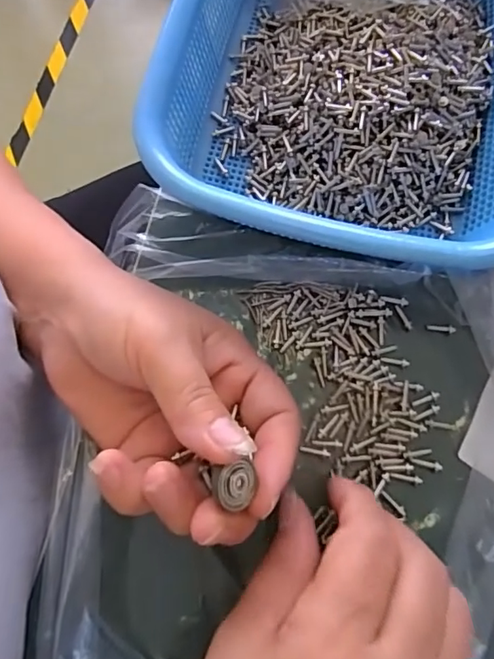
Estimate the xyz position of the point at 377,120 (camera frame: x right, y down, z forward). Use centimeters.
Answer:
(7.7, -12.2, 26.9)

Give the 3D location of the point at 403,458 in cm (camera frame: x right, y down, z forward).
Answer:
(8.0, 5.6, 28.1)

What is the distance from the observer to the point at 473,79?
0.280 meters

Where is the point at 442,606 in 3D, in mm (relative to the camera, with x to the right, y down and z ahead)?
(73, 93, 222)

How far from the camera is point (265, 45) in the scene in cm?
30.3

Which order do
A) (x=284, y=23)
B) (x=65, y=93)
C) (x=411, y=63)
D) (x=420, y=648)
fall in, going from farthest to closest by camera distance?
(x=65, y=93), (x=284, y=23), (x=411, y=63), (x=420, y=648)

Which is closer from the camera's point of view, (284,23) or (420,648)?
(420,648)

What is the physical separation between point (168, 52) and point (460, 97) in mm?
175

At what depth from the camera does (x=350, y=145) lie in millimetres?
272

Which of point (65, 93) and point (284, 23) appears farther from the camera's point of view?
point (65, 93)

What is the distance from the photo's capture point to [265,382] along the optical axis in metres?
0.249

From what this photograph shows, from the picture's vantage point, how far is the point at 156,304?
0.241 metres

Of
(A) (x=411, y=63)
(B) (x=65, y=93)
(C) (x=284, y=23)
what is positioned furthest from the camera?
(B) (x=65, y=93)

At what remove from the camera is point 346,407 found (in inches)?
11.14

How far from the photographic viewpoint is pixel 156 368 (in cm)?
22.4

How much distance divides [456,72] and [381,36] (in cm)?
5.2

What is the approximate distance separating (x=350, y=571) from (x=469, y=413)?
113 millimetres

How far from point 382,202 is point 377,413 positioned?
0.370 ft

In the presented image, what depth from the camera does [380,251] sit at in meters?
0.226

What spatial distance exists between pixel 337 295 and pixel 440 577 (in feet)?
0.423

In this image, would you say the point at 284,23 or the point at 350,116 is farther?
the point at 284,23

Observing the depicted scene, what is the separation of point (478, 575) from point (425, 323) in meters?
0.113

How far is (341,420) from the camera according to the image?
0.283 meters
